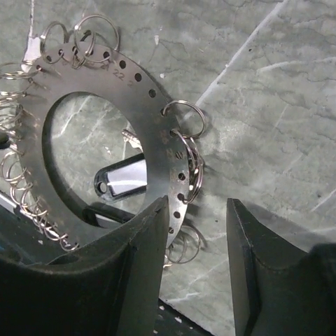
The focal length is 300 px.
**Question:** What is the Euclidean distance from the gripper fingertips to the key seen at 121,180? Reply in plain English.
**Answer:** The distance separating the key seen at 121,180 from the fingertips is 5.6 cm.

